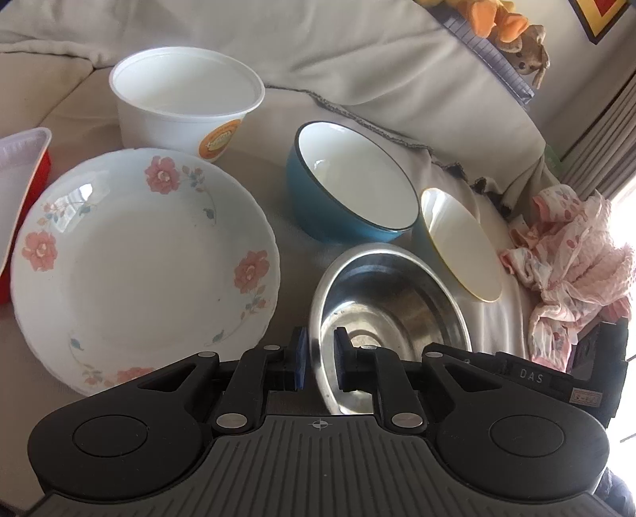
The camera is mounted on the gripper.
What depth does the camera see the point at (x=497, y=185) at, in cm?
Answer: Estimated at 71.8 centimeters.
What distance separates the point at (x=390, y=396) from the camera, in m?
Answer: Depth: 0.069 meters.
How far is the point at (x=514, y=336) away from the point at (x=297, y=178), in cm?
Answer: I'd say 43.2 centimeters.
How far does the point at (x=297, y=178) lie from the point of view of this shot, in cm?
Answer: 23.1 centimeters, roughly.
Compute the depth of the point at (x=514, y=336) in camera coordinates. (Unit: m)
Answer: The camera is 0.407 meters from the point at (x=514, y=336).
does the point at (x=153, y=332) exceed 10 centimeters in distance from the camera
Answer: Yes.
